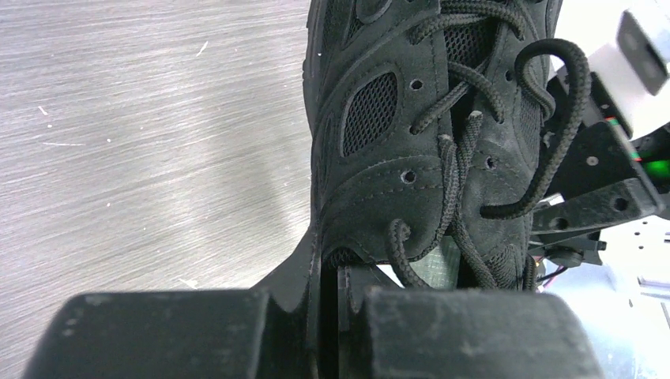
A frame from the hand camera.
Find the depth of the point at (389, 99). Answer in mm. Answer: Depth: 107 mm.
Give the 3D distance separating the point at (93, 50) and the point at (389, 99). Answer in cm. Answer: roughly 42.6 cm
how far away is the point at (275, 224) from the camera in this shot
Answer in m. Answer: About 0.449 m.
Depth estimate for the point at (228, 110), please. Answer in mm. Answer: It's roughly 440 mm from the lens.
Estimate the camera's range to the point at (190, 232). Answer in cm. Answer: I'd say 40.8 cm.
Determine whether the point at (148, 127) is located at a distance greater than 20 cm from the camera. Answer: Yes.
